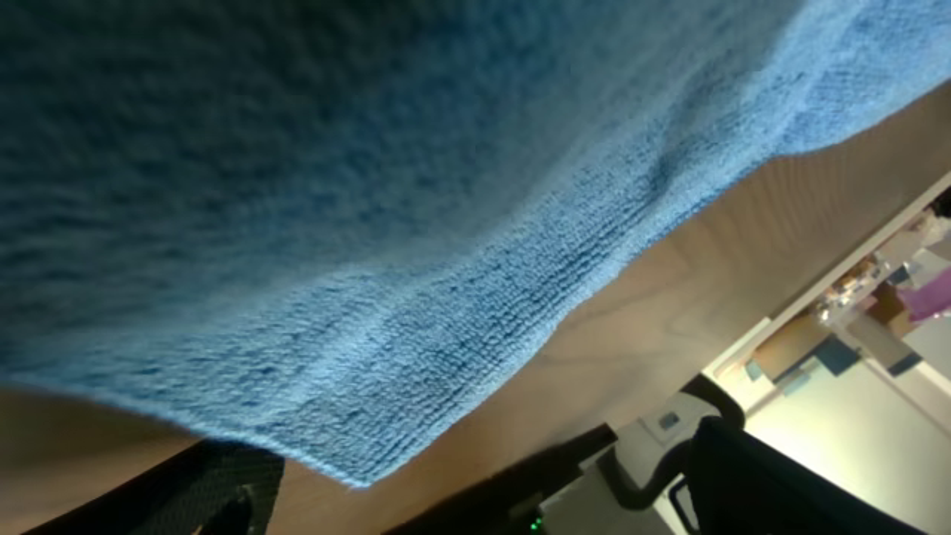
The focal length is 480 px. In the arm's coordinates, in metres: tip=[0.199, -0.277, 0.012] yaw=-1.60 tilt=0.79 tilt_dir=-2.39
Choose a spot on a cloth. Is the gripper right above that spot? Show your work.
Cloth: pixel (332, 186)
Spot straight below the gripper: (437, 386)
Gap right in the picture ≈ -0.005 m
Gap up in the picture ≈ 0.054 m
Picture right, in the arm's axes = (cos(yaw), sin(yaw)) = (cos(-1.60), sin(-1.60)) = (-0.029, -1.000)
Picture up, in the arm's axes = (-sin(yaw), cos(yaw)) = (1.000, -0.029)
Move = gap right * picture right + gap up * picture up = -0.005 * (-0.029, -1.000) + 0.054 * (1.000, -0.029) = (0.054, 0.003) m
New position = tip + move = (0.199, -0.277) + (0.054, 0.003) = (0.253, -0.274) m
Length of the move = sqrt(0.054^2 + 0.003^2) = 0.054 m
Lined up (within 0.02 m)? 0.054 >= 0.02, so no
